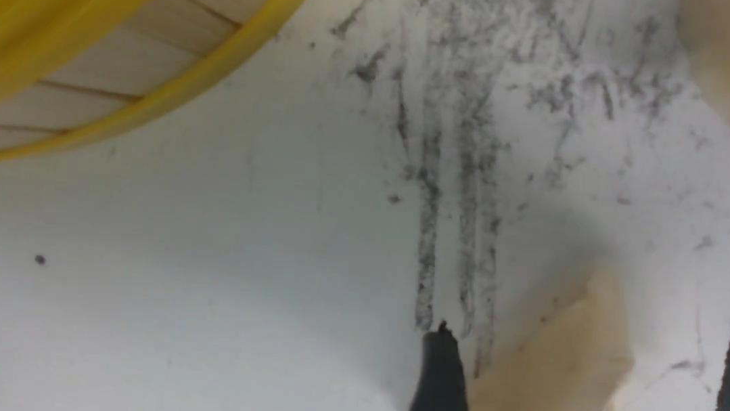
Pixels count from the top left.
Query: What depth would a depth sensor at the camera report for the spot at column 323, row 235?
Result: 13.0 cm
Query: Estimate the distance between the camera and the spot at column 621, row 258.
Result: 12.0 cm
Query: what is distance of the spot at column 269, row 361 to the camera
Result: 13.3 cm
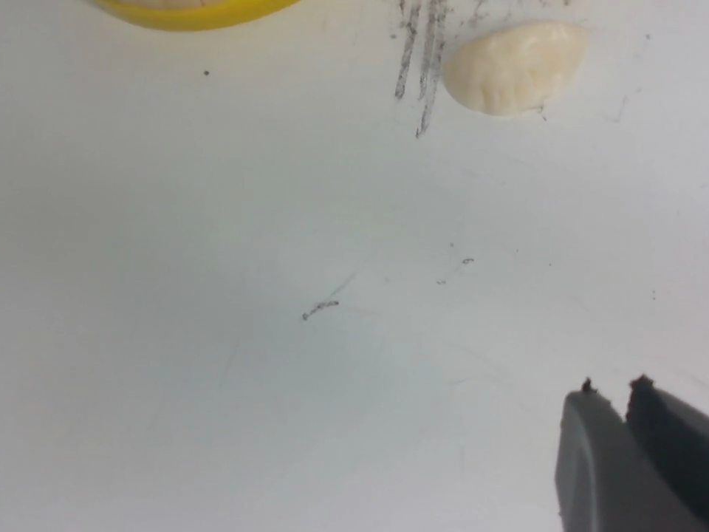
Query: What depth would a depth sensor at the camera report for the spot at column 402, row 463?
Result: 23.6 cm
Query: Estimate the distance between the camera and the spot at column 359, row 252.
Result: 26.4 cm
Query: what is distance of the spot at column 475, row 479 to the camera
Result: 22.8 cm
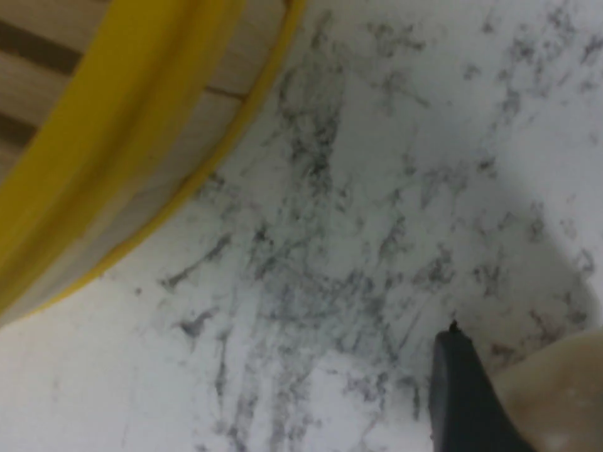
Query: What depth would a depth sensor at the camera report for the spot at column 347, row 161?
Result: 10.5 cm
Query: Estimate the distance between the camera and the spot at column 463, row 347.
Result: 10.4 cm
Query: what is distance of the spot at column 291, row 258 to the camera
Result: 10.9 cm
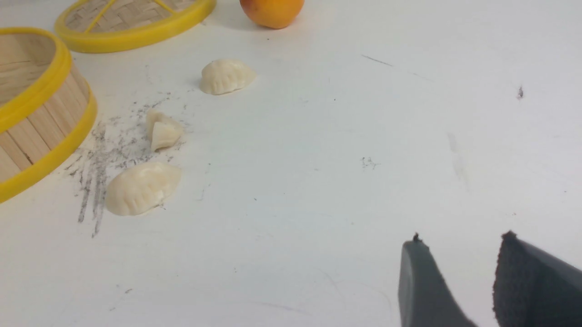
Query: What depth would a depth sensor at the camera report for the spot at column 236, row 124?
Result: 33.9 cm
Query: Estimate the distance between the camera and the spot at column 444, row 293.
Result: 8.6 cm
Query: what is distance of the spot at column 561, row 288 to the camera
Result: 9.0 cm
